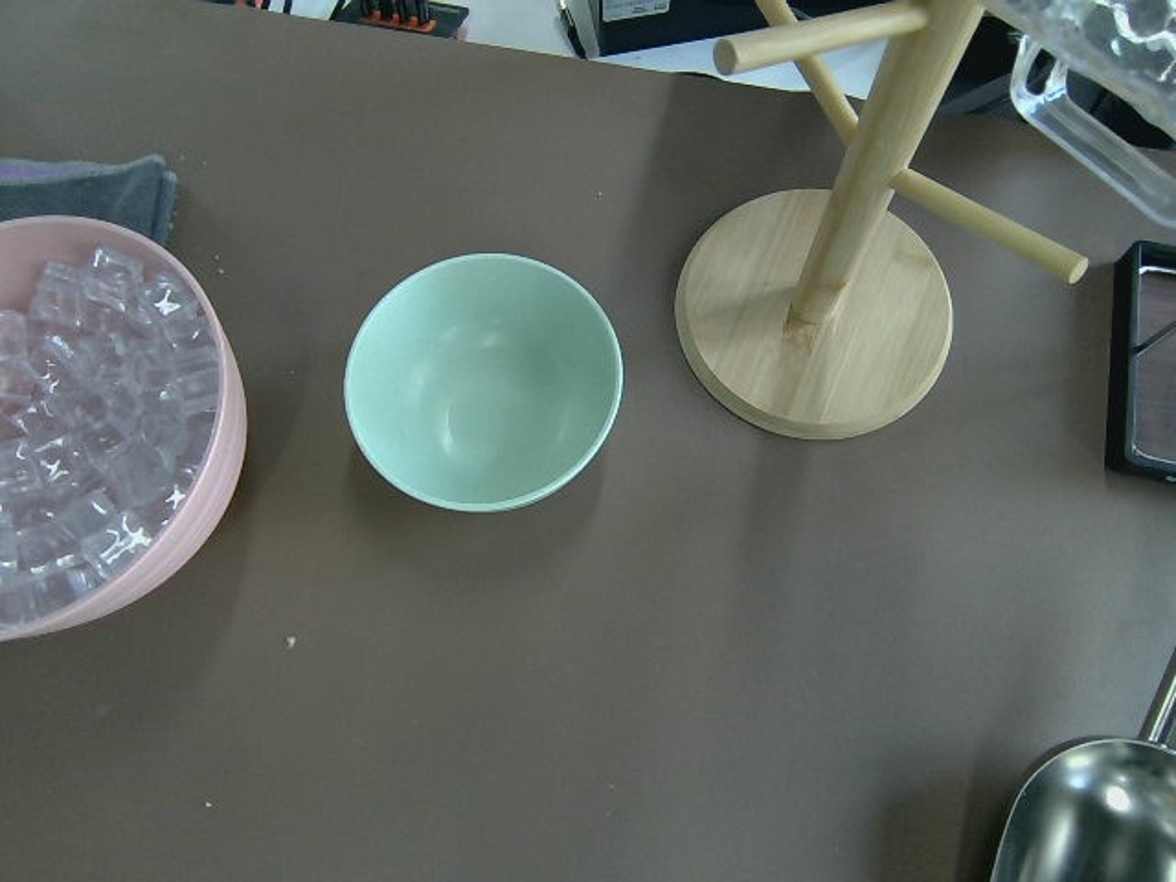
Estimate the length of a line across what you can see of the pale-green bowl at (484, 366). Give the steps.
Physical size: about 13.3 cm
Edge pixels: (344, 382), (621, 382)
Size in the image = 621 - 344 = 277 px
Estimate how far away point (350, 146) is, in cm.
52.4
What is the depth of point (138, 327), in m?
0.409
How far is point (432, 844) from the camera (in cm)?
39.4
